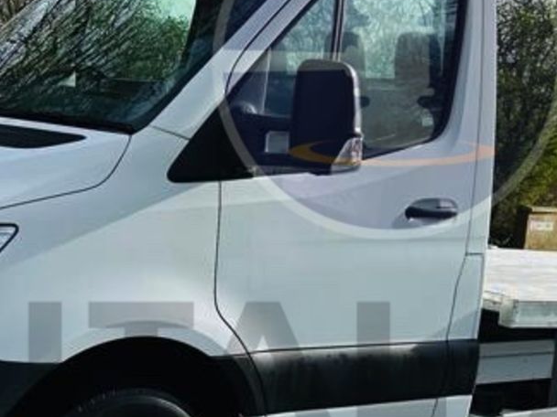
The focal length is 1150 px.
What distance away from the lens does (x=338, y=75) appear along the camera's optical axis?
3951 mm

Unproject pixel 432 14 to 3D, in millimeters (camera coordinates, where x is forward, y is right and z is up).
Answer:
(4646, 629, 790)

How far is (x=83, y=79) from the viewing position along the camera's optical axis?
14.6ft

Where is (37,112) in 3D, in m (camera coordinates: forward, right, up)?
(4.40, -0.89, 0.36)

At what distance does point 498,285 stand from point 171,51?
7.00ft

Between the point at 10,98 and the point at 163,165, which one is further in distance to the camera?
the point at 10,98

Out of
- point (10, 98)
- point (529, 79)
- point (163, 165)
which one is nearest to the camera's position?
point (163, 165)

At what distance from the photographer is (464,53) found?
183 inches

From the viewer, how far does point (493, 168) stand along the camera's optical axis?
4.71 metres

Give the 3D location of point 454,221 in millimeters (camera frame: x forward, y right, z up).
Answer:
(4583, 710, -53)

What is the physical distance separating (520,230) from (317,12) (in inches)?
612

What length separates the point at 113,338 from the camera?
12.6ft

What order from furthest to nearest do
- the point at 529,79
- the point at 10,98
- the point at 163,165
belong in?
the point at 529,79 > the point at 10,98 > the point at 163,165

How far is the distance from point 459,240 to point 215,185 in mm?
1140

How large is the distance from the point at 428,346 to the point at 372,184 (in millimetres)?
754

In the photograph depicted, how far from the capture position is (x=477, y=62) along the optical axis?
467 cm

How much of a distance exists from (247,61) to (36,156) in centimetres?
84

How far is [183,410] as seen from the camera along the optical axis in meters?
4.08

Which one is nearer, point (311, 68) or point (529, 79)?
point (311, 68)

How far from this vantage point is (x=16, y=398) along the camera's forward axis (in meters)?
3.73

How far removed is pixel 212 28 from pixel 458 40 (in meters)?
1.04

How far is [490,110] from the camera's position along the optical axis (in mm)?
4714
